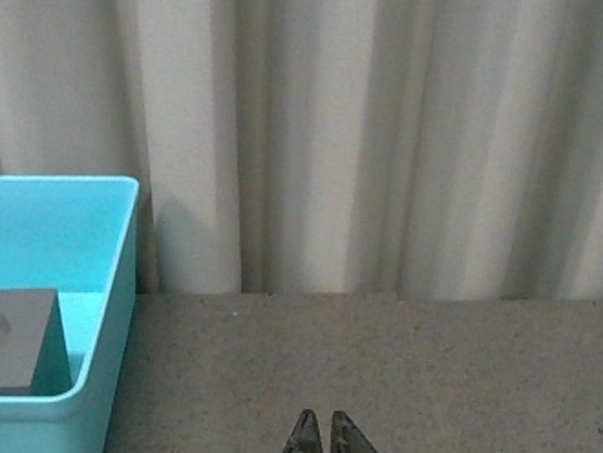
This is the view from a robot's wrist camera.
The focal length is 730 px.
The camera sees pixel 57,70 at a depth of 51.2 cm.
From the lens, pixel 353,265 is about 59.3 cm away.
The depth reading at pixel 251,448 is 43.7 cm.
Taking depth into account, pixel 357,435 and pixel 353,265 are 50.4 cm apart.
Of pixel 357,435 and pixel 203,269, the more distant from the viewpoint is pixel 203,269.
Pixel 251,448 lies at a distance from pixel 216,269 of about 17.7 cm.
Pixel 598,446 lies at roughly 45.9 cm from the camera.
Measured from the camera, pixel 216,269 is 57.8 cm away.
